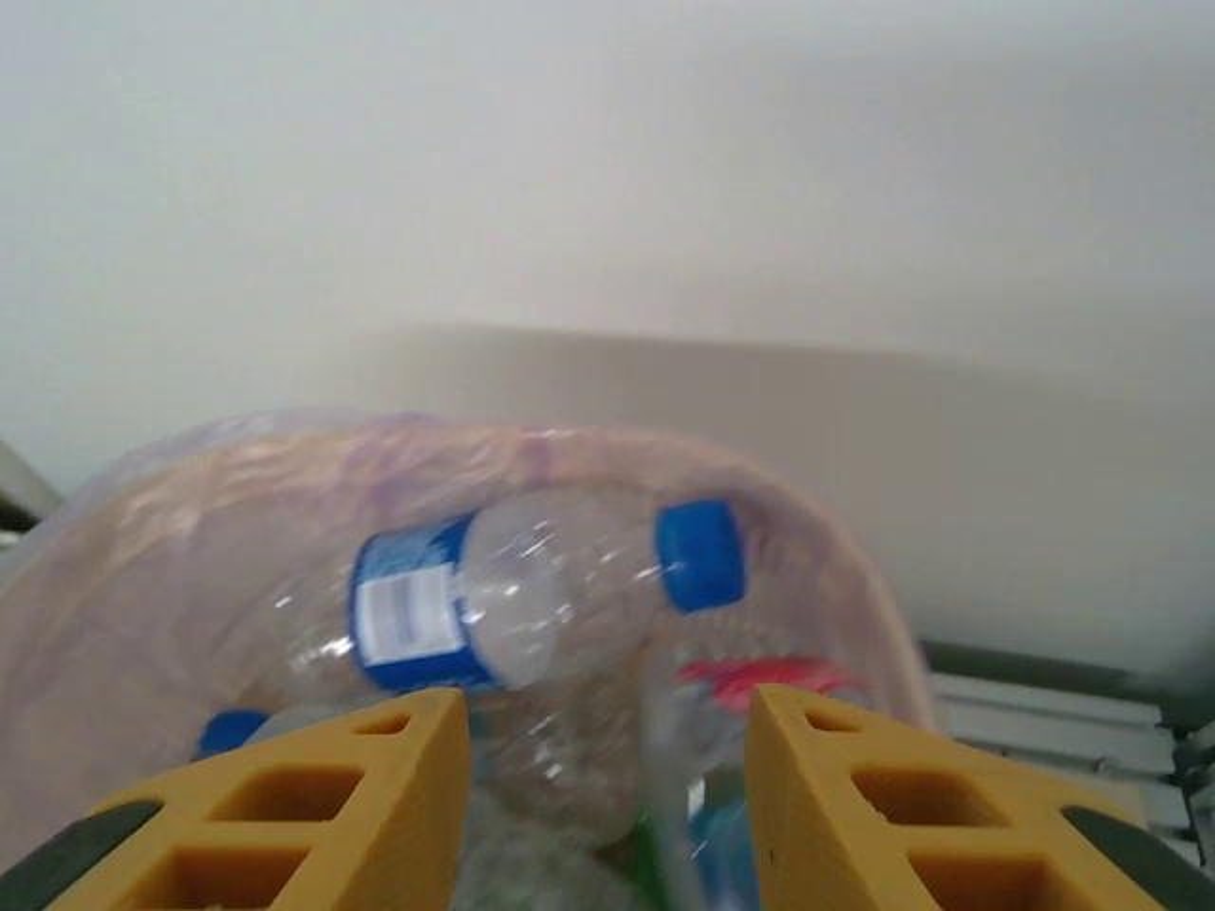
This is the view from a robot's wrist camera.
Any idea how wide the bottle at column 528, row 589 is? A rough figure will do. 6 centimeters
